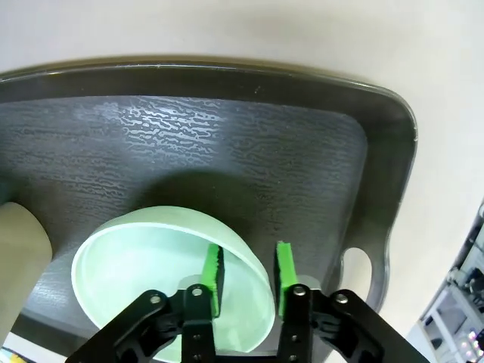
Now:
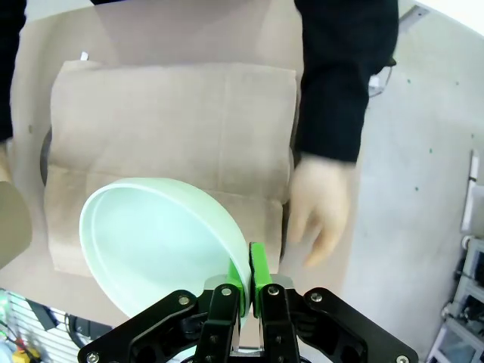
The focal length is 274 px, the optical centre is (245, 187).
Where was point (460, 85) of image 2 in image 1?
out of view
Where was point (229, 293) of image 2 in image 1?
on the gripper
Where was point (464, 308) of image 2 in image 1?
[470, 279]
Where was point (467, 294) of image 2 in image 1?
[475, 267]
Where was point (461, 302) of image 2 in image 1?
[468, 272]
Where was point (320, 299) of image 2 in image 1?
on the gripper
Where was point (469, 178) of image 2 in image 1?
out of view
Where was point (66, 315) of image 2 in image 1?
hidden
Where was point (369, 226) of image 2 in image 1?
hidden
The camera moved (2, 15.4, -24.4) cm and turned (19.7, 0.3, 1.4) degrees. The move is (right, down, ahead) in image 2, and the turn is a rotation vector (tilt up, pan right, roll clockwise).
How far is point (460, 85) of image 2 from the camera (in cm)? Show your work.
In image 1: out of view, so can't triangulate
Depth ≈ 127.4 cm
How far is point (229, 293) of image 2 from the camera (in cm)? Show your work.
In image 1: it moves with the camera, so can't triangulate
Depth ≈ 10.4 cm
